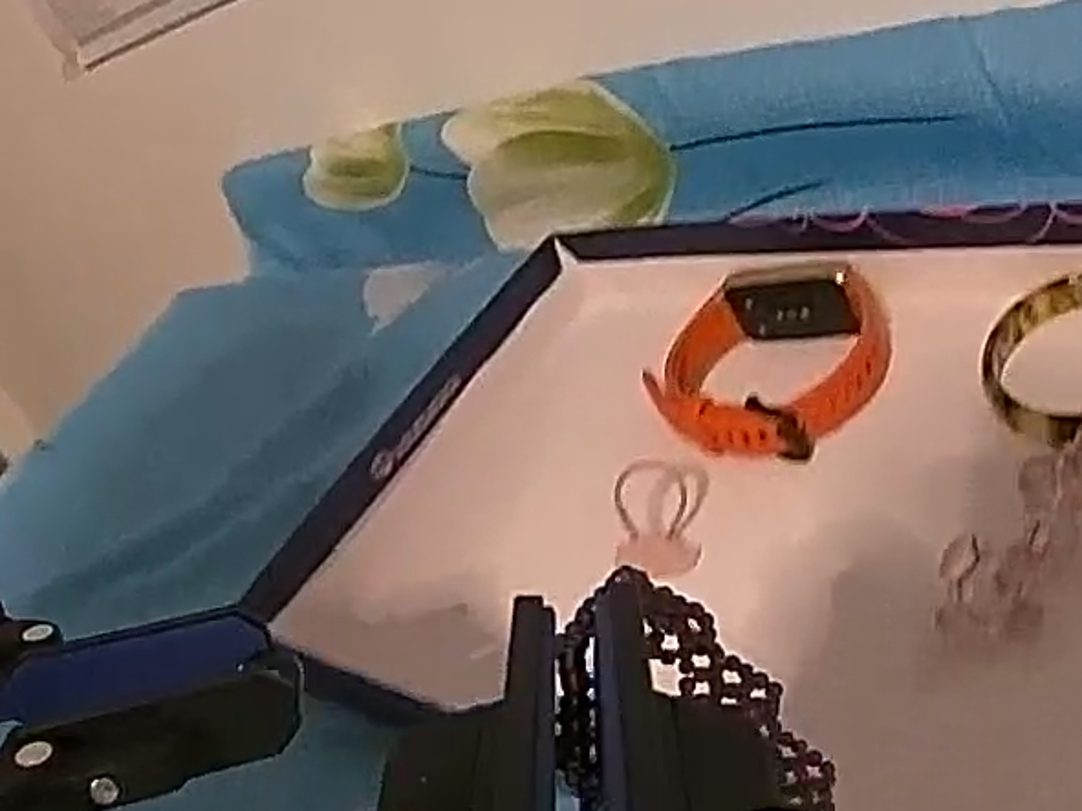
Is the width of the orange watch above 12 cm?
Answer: no
